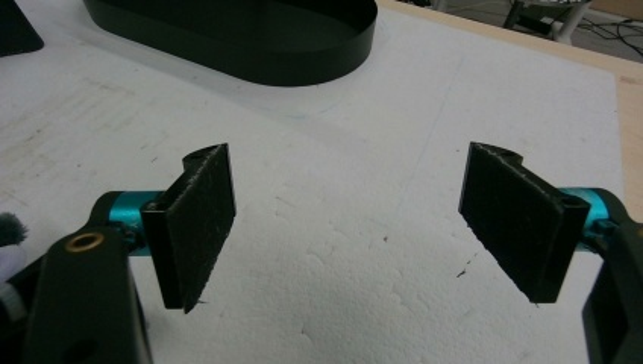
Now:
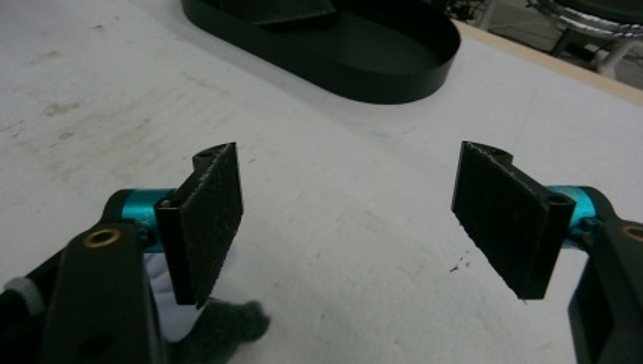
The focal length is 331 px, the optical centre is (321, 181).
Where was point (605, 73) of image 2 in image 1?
[561, 41]
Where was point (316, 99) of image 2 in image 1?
[229, 89]
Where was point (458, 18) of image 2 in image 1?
[416, 5]
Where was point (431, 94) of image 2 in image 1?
[353, 70]
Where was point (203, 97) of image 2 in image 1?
[106, 100]
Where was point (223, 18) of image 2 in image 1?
[126, 17]
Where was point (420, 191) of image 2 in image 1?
[337, 170]
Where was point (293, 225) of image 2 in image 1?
hidden
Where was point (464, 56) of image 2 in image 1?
[389, 30]
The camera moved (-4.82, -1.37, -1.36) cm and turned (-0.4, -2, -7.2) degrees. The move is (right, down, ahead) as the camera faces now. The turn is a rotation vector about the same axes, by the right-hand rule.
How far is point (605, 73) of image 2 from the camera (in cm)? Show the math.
Same point in image 1: (561, 41)
Lens distortion: small
Without the rotation = (561, 41) rotated by (0.4, 2, 7.2) degrees = (596, 67)
Parallax in x = 596 - 605 = -9 px, too small to triangulate
Depth ~ 148.1 cm
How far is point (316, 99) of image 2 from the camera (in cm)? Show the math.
Same point in image 1: (229, 89)
Lens distortion: small
Without the rotation = (229, 89) rotated by (0.4, 2, 7.2) degrees = (253, 77)
Parallax in x = 253 - 316 = -63 px
Pixels from centre = 253 - 321 = -68 px
Depth = (focal length * move right - pixels from centre * move ahead) / parallax = (331 * (-4.82) - (-68) * (-1.36)) / (-63) = (-1595.42 - 92.48) / (-63) = -1687.9 / (-63) = 26.8 cm
